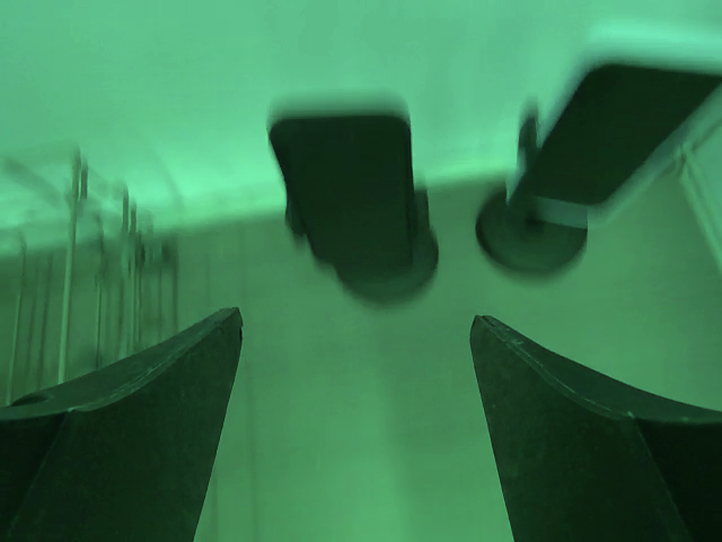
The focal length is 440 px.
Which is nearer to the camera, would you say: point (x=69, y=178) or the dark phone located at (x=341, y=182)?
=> the dark phone located at (x=341, y=182)
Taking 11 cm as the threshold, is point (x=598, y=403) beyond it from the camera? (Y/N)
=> N
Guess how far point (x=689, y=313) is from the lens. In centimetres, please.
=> 42.8 cm
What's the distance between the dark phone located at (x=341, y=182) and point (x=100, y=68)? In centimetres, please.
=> 20.5 cm
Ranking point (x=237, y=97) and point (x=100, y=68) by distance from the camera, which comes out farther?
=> point (x=237, y=97)
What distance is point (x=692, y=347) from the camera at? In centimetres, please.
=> 41.8 cm
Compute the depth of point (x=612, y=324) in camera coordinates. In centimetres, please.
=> 43.1 cm
